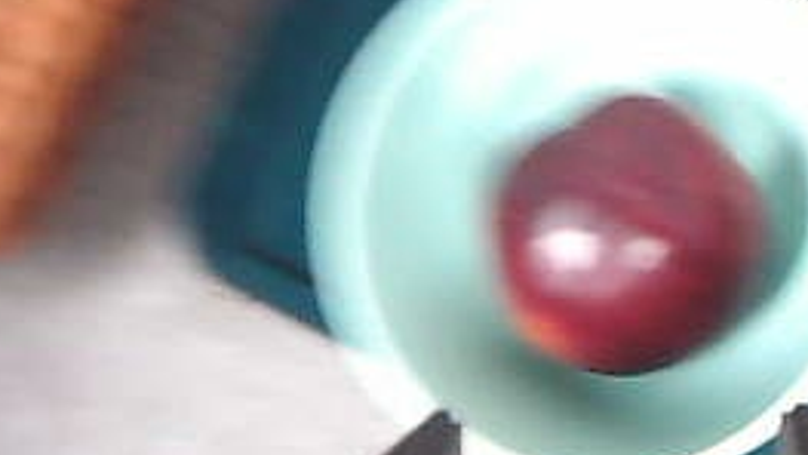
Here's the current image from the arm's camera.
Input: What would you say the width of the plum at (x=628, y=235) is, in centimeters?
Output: approx. 5.9 cm
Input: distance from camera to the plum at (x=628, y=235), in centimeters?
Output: approx. 28.5 cm
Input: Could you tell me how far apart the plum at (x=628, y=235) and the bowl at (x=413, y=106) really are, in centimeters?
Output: approx. 6.4 cm
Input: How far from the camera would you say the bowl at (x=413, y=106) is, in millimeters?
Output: approx. 317 mm
